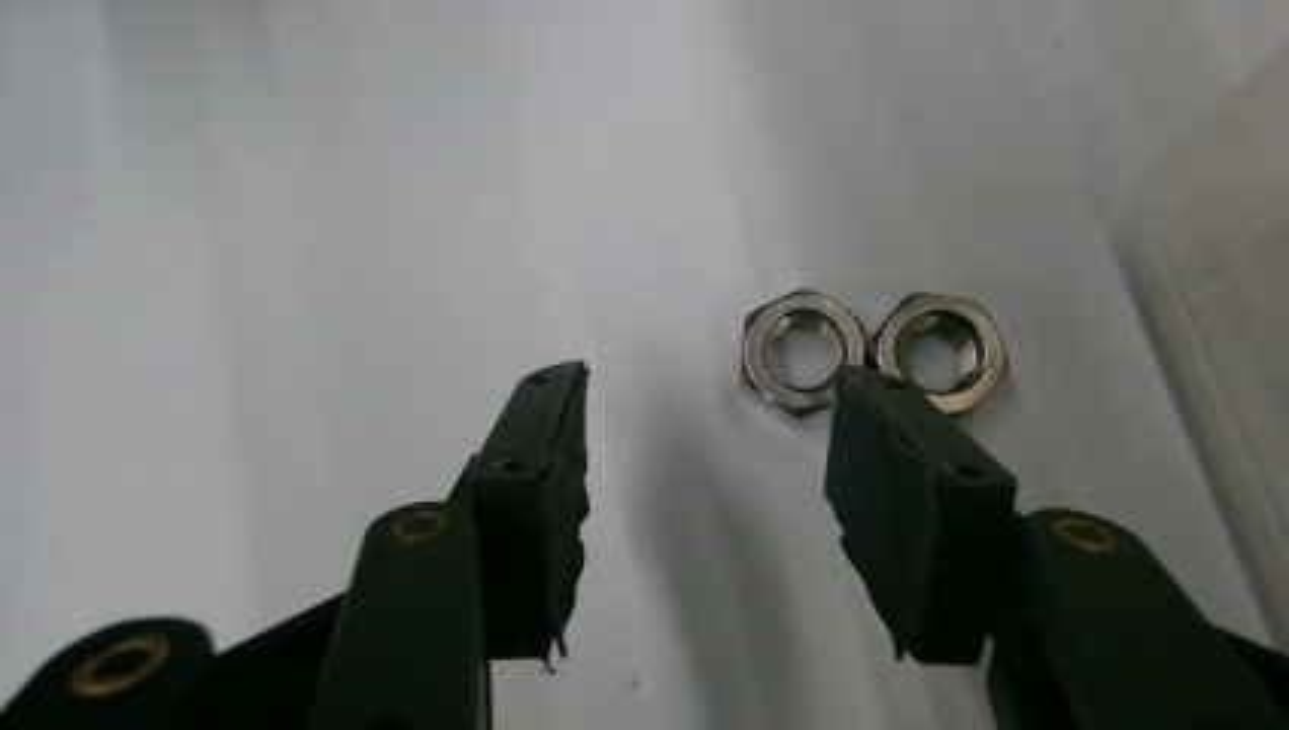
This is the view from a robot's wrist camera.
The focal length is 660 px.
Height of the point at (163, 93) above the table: 0 mm
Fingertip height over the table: 18 mm
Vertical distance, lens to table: 130 mm
